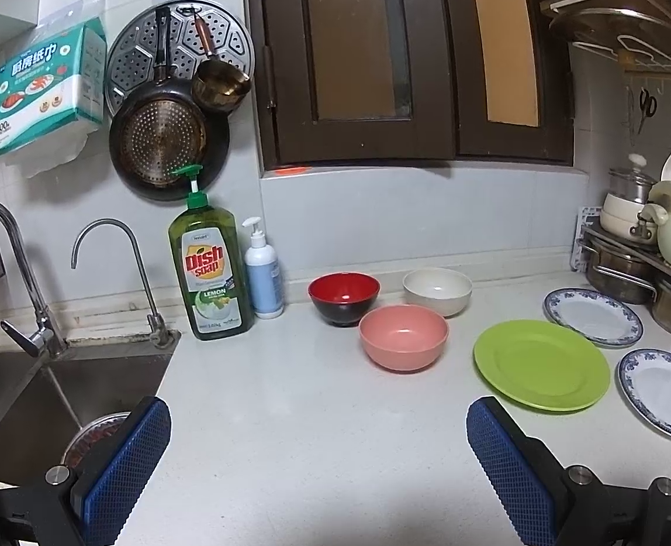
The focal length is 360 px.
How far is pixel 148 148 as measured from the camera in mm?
531

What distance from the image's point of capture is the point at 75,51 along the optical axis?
0.392m

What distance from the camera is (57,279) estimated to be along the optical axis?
63.0cm

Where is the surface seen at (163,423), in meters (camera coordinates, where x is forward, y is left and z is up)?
(0.098, 0.055, -0.047)

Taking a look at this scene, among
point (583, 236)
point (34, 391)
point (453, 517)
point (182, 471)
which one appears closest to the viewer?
point (453, 517)

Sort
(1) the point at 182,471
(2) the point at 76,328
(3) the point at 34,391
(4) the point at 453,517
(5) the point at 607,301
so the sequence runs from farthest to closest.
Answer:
(2) the point at 76,328, (5) the point at 607,301, (3) the point at 34,391, (1) the point at 182,471, (4) the point at 453,517

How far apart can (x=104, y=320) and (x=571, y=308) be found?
0.980 m

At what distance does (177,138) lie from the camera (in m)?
0.535

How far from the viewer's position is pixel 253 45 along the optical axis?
0.580m

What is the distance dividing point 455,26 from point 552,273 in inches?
24.14

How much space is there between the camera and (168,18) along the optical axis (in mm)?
471

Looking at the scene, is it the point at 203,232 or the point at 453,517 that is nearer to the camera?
the point at 453,517

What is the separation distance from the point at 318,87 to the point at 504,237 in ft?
1.653

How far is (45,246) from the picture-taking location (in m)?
0.599

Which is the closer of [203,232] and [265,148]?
[203,232]

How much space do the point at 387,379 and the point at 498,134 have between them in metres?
0.598

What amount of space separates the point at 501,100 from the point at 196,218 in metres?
0.696

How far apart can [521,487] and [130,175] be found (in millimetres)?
675

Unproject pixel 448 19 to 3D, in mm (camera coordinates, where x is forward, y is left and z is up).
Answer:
(603, -246, 545)

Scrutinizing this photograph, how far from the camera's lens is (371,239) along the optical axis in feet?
2.299

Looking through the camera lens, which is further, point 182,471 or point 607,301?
point 607,301

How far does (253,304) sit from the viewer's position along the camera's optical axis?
0.649 m

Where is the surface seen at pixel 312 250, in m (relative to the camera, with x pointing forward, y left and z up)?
(0.693, 0.044, 0.044)
